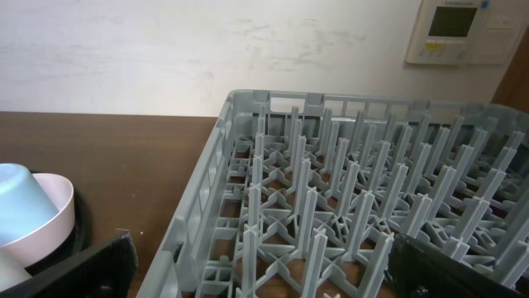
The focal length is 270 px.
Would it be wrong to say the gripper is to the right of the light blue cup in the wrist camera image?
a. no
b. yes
a
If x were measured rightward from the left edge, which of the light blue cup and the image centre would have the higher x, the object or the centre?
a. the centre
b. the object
a
